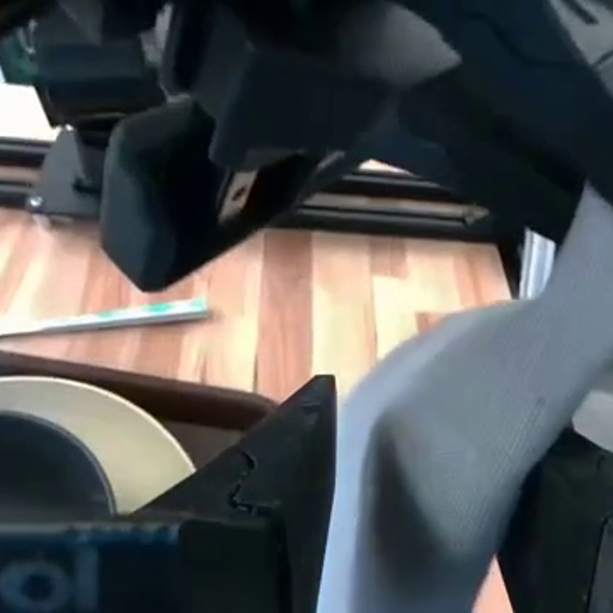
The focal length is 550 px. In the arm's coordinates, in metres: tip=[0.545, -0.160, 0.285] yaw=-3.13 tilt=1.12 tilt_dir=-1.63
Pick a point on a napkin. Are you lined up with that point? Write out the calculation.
Napkin: pixel (450, 445)
Spot straight below the gripper: (411, 407)
Offset right in the image ≈ 0.001 m
Offset up in the image ≈ -0.018 m
Image right, in the arm's axes = (cos(yaw), sin(yaw)) = (cos(-3.13), sin(-3.13)) = (-1.000, -0.012)
Image up, in the arm's axes = (-sin(yaw), cos(yaw)) = (0.012, -1.000)
Move = offset right × image right + offset up × image up = 0.001 × (-1.000, -0.012) + (-0.018) × (0.012, -1.000) = (-0.001, 0.018) m
New position = tip + move = (0.545, -0.160) + (-0.001, 0.018) = (0.544, -0.142) m
Length of the move = √((-0.001)² + 0.018²) = 0.018 m
Lined up (within 0.02 m)? 0.018 < 0.02, so yes
